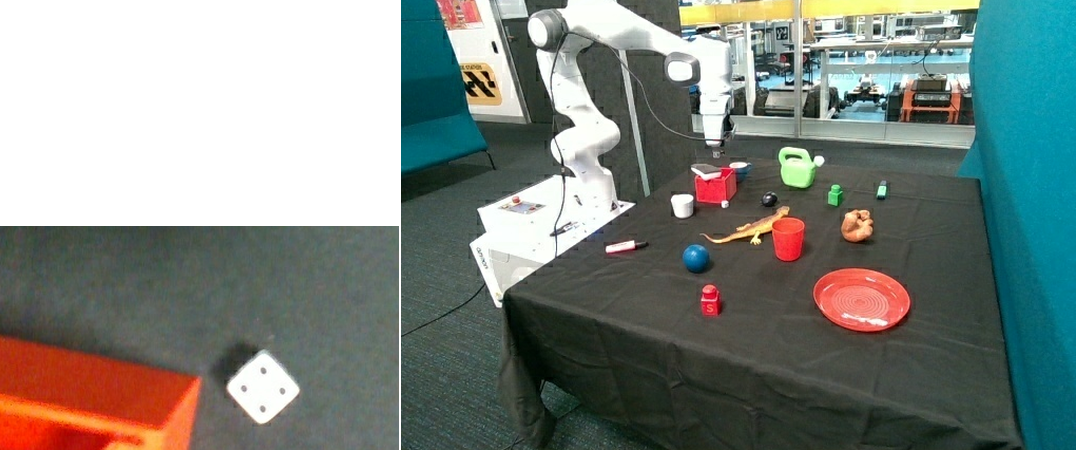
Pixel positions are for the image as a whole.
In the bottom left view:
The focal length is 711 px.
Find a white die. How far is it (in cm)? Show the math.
Pixel: (263, 388)
Edges: (241, 366), (283, 408)
Size in the image = √((283 - 241)² + (408 - 366)²) = 59 px
Real size ≈ 1.8 cm
Depth = focal length · real size / size in the image = 711 · 1.8 / 59 = 21.7 cm
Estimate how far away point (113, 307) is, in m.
0.234
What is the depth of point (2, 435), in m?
0.233
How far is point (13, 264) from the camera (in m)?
0.234
